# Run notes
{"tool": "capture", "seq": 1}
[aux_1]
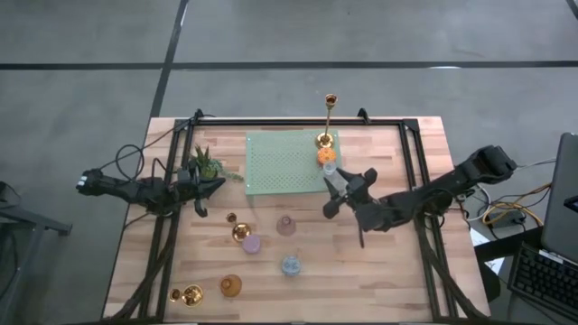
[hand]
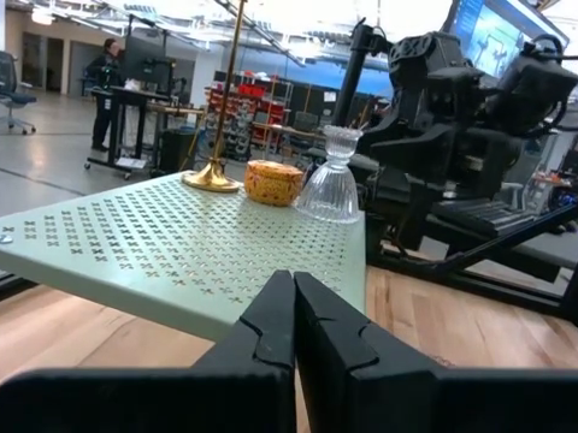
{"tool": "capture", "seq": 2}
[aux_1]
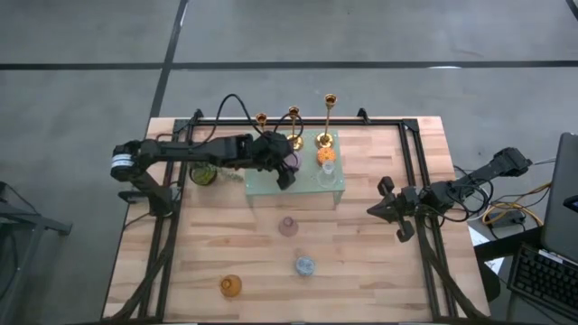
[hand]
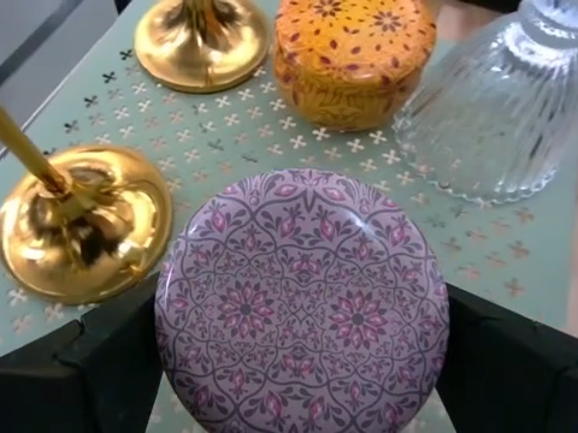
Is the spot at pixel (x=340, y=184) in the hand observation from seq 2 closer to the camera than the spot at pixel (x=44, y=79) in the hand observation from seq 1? yes
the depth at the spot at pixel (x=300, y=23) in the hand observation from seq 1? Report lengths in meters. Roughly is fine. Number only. 4.1
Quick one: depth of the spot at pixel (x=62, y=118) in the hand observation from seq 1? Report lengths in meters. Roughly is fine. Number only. 4.6
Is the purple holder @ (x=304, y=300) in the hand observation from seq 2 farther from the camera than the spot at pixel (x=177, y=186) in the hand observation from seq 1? no
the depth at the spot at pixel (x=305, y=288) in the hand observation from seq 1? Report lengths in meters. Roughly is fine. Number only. 0.1
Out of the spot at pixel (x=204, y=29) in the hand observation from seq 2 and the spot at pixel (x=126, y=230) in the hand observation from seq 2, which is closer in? spot at pixel (x=126, y=230) in the hand observation from seq 2
